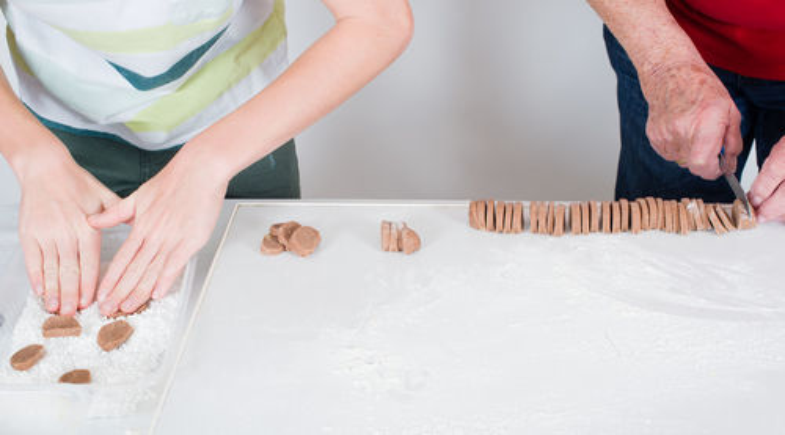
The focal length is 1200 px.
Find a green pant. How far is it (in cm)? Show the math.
Location: (149, 164)
Edges: (71, 154), (297, 179)
Span in pixels = √((297 - 71)² + (179 - 154)²) = 227 px
True span ≈ 26.8 cm
Depth = focal length × true span / span in pixels = 1200 × 26.8 / 227 = 141.7 cm
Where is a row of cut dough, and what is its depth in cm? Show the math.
Location: (608, 215)
Edges: (470, 215), (752, 215)
Span in pixels = 752 - 470 = 282 px
True span ≈ 30.2 cm
Depth = focal length × true span / span in pixels = 1200 × 30.2 / 282 = 128.5 cm
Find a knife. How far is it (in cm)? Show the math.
Location: (733, 181)
Edges: (719, 153), (751, 214)
Span in pixels = √((751 - 719)² + (214 - 153)²) = 69 px
True span ≈ 7.6 cm
Depth = focal length × true span / span in pixels = 1200 × 7.6 / 69 = 132.2 cm
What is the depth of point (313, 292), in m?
1.18
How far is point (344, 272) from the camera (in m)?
1.21
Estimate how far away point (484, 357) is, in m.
1.09
